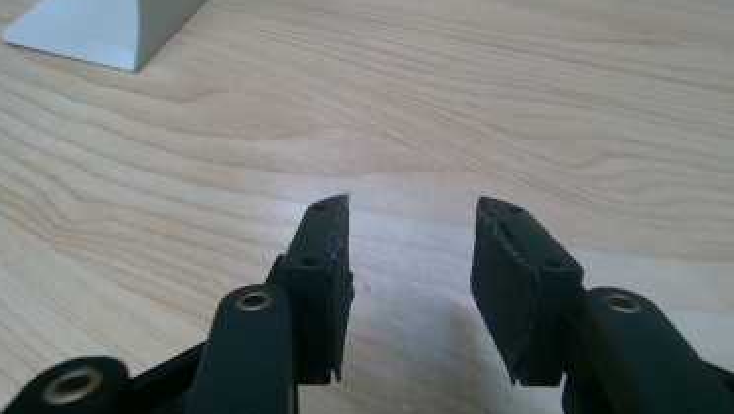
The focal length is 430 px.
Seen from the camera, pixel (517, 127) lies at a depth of 15.6 cm.
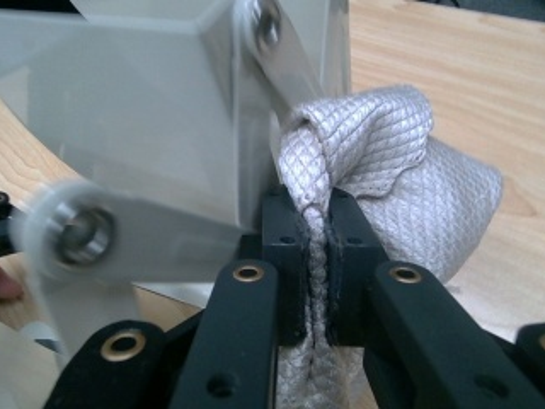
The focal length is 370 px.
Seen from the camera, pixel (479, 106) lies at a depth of 24.6 cm.
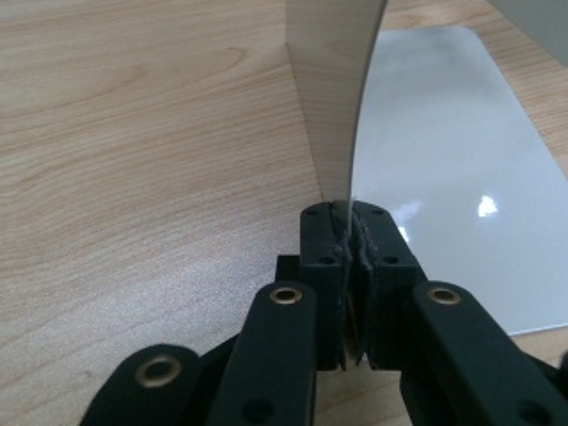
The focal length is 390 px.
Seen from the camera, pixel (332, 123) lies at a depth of 9.2 cm.
